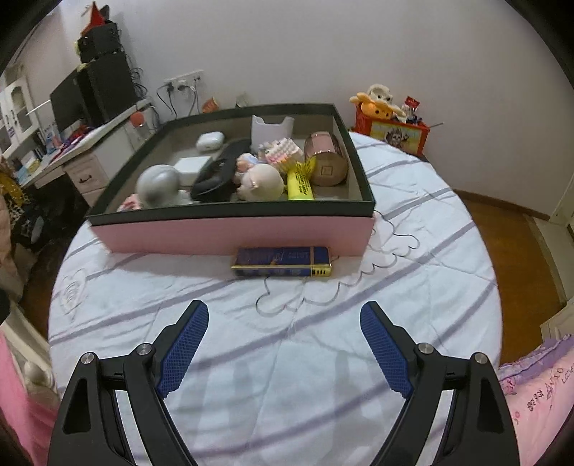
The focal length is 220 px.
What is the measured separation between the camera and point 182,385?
0.410 ft

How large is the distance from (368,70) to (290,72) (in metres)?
0.39

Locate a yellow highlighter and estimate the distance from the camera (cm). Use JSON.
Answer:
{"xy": [300, 184], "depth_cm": 21.3}

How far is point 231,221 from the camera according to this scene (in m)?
0.16

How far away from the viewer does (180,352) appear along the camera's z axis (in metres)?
0.08

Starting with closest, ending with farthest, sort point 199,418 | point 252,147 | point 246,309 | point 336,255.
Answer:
1. point 199,418
2. point 246,309
3. point 336,255
4. point 252,147

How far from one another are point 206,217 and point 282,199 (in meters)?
0.09

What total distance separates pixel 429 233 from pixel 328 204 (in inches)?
5.12

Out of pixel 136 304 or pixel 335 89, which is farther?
pixel 335 89

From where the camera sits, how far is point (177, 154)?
327mm

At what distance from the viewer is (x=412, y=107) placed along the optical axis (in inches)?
31.89

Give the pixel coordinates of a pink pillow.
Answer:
[538, 380]

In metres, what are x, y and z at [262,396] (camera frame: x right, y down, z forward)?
(-0.013, 0.099, 0.121)

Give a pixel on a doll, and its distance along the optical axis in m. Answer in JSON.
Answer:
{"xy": [260, 181], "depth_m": 0.186}

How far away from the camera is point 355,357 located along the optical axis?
0.436 feet

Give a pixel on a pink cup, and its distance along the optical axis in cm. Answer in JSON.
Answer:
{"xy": [325, 157], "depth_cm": 20.9}

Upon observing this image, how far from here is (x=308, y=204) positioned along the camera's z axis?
0.15 metres

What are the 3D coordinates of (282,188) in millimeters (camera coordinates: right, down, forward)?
(-1, -54, 203)

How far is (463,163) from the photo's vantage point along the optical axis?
1.04 meters

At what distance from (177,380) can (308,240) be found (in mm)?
134

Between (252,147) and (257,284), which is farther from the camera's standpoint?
(252,147)

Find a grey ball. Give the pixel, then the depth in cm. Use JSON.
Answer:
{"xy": [158, 186], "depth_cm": 17.3}
